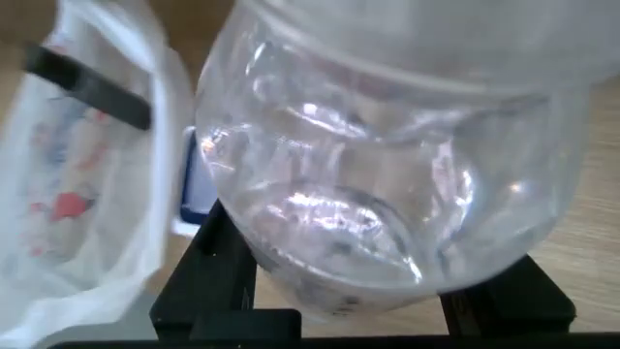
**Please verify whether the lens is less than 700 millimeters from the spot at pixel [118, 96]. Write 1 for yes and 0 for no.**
1

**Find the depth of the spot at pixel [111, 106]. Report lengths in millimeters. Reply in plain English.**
In this image, the depth of the spot at pixel [111, 106] is roughly 330 millimeters.

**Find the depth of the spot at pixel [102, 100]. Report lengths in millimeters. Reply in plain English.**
From where the picture was taken, the spot at pixel [102, 100] is about 323 millimeters away.

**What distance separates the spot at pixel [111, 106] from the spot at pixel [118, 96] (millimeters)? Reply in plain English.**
The spot at pixel [111, 106] and the spot at pixel [118, 96] are 12 millimeters apart.

